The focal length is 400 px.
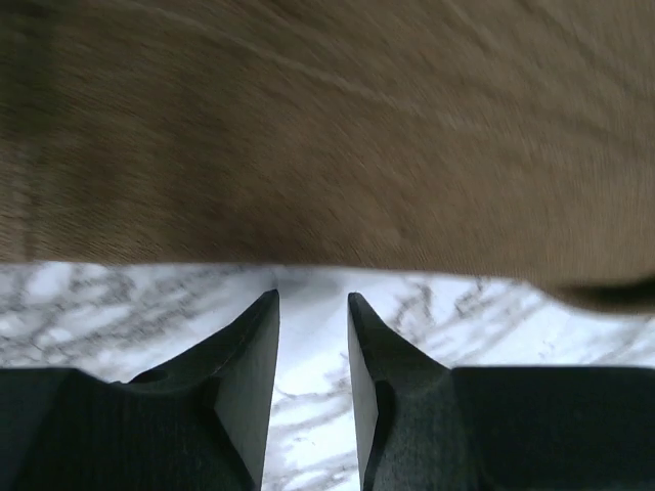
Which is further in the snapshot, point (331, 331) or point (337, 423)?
point (337, 423)

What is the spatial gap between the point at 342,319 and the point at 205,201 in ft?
0.277

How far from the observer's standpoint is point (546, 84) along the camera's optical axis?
10.7 cm

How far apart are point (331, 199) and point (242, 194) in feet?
0.082

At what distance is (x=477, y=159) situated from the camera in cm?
11.7

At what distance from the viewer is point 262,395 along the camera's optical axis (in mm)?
121

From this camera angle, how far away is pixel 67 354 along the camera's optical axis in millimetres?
156

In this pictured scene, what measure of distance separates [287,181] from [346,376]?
0.128 m

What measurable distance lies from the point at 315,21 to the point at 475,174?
6.2 centimetres

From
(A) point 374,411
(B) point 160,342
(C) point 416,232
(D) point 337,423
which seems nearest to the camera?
(A) point 374,411

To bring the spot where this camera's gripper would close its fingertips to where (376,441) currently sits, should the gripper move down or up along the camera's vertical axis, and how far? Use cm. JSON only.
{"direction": "down", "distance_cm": 1.7}

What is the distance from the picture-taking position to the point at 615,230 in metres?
0.143

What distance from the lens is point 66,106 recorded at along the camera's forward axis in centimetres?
9.3

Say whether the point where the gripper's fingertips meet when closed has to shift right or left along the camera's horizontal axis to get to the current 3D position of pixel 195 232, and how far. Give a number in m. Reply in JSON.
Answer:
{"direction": "left", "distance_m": 0.033}

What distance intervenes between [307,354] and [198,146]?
11.4 centimetres

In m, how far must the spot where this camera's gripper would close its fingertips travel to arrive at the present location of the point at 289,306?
0.015

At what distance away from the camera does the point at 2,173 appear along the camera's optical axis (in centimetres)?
10.0

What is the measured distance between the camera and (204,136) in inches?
3.98

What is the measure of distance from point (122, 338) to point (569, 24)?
0.578 ft

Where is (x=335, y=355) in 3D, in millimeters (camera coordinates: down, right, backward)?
(50, 2, -190)

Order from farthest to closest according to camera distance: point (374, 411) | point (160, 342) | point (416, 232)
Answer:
point (160, 342) → point (416, 232) → point (374, 411)

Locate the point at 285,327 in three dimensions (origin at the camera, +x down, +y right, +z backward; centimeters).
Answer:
(3.3, -1.9, -16.9)

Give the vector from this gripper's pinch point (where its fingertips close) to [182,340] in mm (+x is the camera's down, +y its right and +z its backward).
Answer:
(18, -54, -14)

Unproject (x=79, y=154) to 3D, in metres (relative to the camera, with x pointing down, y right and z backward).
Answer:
(-0.024, -0.063, -0.100)

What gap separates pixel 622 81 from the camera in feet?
0.360

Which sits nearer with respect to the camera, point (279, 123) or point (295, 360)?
point (279, 123)
